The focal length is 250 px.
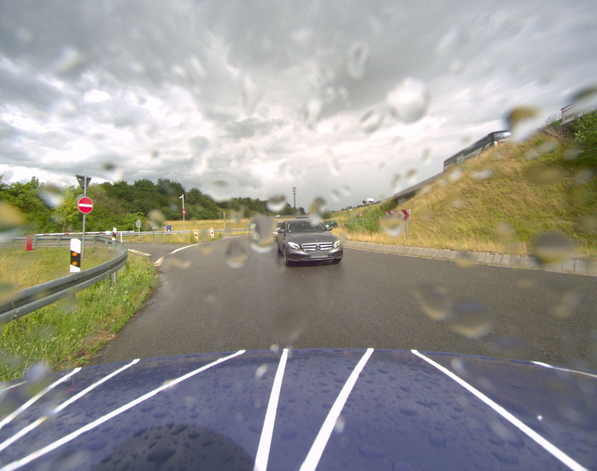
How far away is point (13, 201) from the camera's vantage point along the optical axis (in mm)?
30884

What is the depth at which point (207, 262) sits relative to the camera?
974 centimetres

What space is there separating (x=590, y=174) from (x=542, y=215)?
3.21 m

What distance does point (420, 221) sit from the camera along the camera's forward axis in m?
15.0

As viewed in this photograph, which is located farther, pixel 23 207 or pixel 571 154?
pixel 23 207

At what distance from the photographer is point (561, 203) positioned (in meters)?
10.4

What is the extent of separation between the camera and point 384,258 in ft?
31.6

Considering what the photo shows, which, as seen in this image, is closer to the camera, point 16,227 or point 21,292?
point 21,292

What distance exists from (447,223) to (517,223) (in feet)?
9.07

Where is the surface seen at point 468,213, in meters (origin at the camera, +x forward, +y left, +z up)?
(12.75, -8.32, 1.13)

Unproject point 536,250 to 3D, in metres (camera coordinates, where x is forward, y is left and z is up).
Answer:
(8.41, -7.55, -0.44)

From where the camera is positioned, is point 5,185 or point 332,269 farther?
point 5,185

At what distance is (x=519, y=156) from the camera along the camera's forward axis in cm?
1414

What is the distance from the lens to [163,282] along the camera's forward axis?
272 inches

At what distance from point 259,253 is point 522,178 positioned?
13.3 m

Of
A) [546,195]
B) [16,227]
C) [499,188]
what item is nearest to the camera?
[546,195]

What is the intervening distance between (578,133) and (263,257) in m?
14.6

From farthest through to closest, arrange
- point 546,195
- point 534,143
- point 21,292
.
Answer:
point 534,143 → point 546,195 → point 21,292

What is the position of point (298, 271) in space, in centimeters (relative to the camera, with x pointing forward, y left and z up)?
(777, 6, -111)

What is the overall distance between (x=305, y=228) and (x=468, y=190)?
1043 cm

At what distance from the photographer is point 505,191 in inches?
495

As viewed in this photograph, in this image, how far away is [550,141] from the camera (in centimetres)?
1362

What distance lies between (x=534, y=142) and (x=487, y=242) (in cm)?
866
